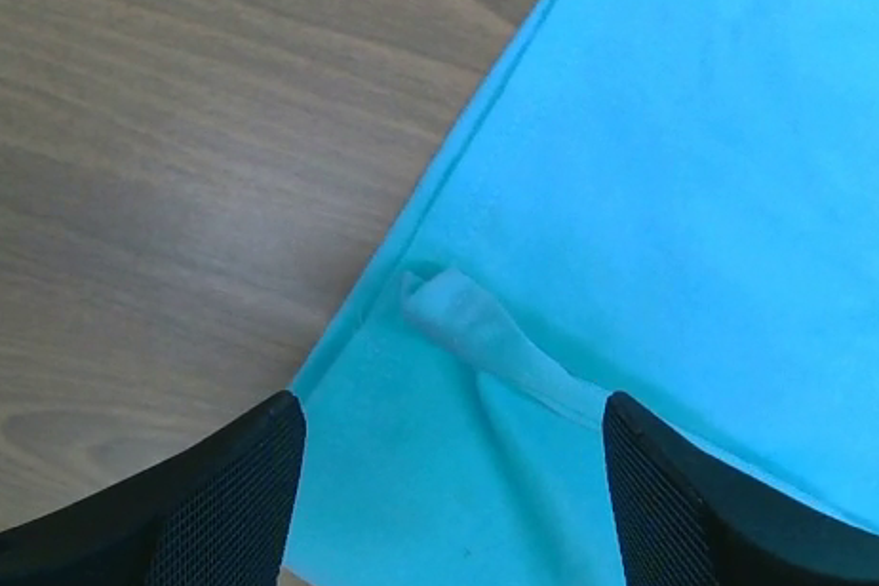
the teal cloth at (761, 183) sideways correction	right 0.097 m
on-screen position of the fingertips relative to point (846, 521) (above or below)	above
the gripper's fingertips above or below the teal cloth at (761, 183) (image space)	below
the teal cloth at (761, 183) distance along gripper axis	0.105 m
